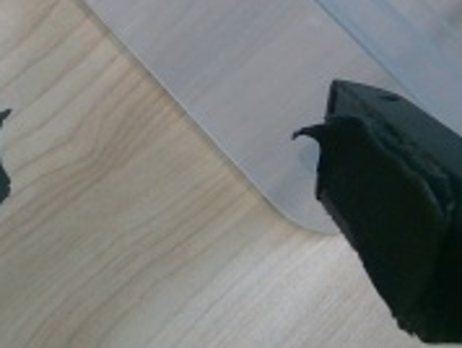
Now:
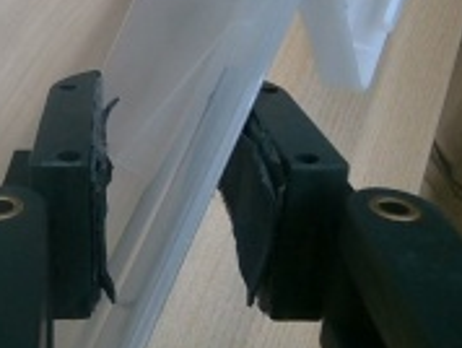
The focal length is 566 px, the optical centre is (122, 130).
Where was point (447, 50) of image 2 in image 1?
out of view
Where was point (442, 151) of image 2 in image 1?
out of view
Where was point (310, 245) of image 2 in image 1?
on the gripper
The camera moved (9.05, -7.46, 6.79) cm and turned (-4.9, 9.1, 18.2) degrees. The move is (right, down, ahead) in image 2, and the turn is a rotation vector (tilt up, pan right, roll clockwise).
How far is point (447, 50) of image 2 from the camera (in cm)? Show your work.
In image 1: out of view, so can't triangulate
Estimated depth ~ 22.8 cm
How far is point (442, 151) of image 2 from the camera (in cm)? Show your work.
In image 1: out of view, so can't triangulate
Estimated depth ~ 24.5 cm
